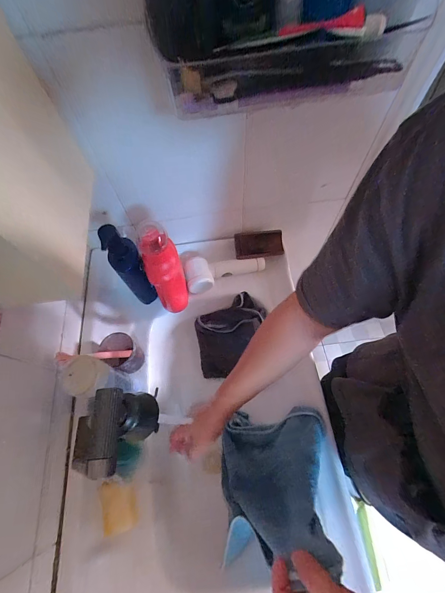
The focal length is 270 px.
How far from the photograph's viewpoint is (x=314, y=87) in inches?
11.67

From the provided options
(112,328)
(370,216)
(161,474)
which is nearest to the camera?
(370,216)

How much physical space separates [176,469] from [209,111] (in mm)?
592

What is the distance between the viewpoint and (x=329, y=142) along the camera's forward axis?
47.2 centimetres

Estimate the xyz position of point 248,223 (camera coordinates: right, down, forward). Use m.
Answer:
(0.060, -0.170, 0.632)

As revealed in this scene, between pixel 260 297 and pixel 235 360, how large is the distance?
17.0 cm

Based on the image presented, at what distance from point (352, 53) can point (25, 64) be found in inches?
14.28

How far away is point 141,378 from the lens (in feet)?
1.913

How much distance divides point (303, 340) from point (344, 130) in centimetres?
36.1

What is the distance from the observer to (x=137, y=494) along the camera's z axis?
0.490m

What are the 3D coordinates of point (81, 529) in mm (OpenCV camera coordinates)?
(-229, 379, 440)

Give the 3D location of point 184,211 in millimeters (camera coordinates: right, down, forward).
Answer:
(-85, -190, 606)

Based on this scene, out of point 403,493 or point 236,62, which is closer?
point 236,62

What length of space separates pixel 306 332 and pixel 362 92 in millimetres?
302

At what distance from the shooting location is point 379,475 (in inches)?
13.82

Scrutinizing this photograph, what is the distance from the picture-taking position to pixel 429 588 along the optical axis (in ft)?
2.939

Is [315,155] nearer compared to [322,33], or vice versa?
[322,33]

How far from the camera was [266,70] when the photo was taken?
0.275 m

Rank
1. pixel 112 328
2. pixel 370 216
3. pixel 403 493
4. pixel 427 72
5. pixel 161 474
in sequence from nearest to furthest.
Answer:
pixel 370 216
pixel 403 493
pixel 427 72
pixel 161 474
pixel 112 328

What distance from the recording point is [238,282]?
0.669 m

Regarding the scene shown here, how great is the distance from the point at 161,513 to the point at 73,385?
1.005ft

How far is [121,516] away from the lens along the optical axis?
467mm

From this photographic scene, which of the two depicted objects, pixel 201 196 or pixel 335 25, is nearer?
pixel 335 25
